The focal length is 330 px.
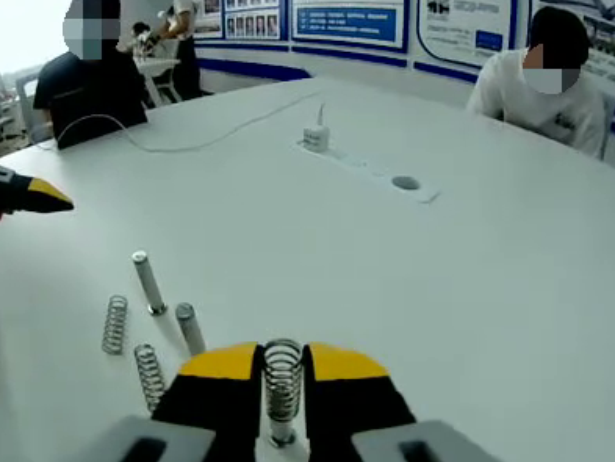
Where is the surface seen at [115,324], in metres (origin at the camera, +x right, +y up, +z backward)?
(-0.154, -0.082, -0.230)

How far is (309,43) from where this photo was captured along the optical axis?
259.6 cm

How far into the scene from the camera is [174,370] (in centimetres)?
20.6

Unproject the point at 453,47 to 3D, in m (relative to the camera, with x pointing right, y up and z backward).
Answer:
(0.981, 1.153, -1.759)

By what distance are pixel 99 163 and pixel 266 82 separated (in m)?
3.153

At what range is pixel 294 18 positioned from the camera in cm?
254.4

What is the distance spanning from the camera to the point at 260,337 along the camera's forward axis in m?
0.238

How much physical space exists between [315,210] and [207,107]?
54.8 centimetres

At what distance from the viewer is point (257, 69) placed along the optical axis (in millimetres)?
3280

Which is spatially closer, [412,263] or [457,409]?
[457,409]

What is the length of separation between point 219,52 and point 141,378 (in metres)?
4.274

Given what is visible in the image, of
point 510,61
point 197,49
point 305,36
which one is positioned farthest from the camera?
point 197,49

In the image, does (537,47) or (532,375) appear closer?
(532,375)

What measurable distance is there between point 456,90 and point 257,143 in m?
1.891

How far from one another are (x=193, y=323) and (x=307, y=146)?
1.318ft

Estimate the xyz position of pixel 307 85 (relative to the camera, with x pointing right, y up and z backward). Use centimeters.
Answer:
(0.4, 47.8, -101.4)

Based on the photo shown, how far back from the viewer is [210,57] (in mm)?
3822

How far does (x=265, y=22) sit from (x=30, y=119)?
257.1 centimetres

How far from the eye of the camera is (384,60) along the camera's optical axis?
2.179m

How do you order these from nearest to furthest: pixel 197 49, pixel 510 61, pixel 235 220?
pixel 235 220 < pixel 510 61 < pixel 197 49

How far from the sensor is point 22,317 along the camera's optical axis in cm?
21.2

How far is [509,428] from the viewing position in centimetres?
16.5

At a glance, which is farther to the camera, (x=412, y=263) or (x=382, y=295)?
(x=412, y=263)
